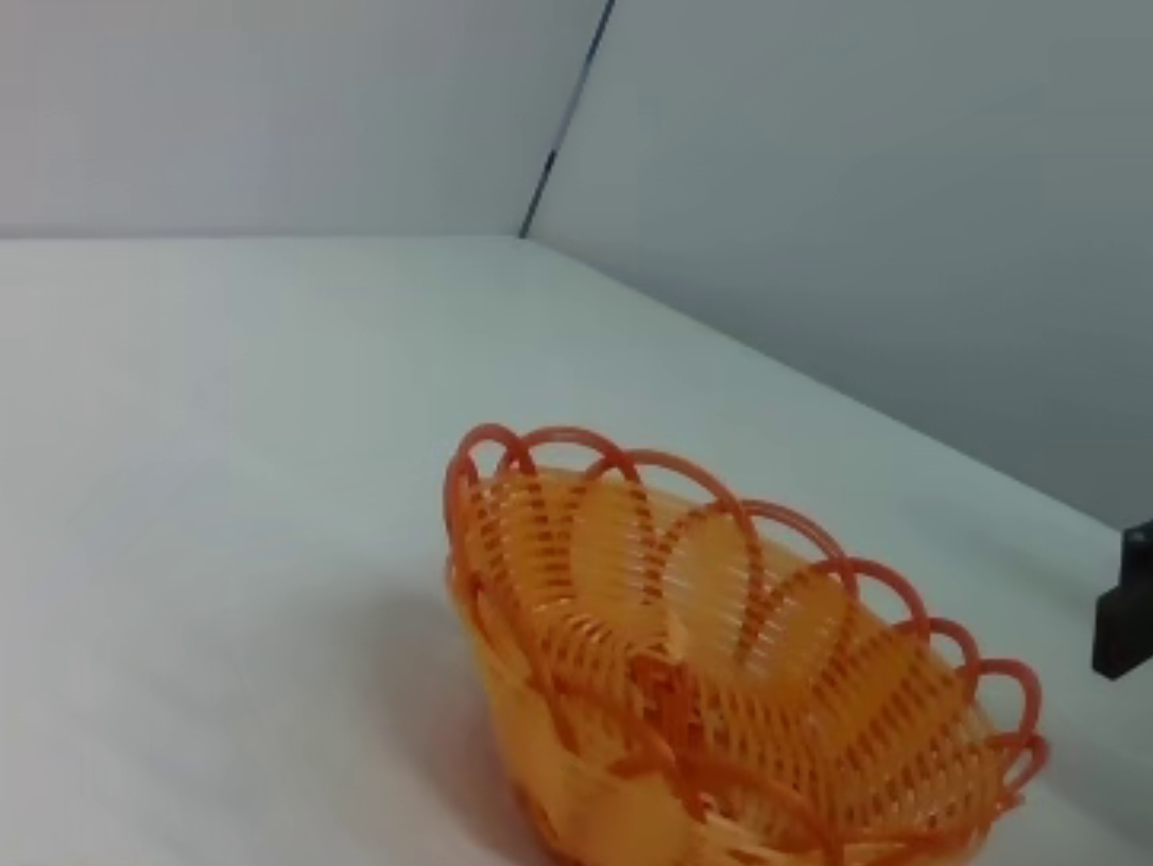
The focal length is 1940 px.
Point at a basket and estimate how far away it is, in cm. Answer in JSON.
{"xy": [797, 749], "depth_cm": 45.7}
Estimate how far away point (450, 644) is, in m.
0.460
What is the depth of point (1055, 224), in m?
0.842
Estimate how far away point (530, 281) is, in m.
0.840
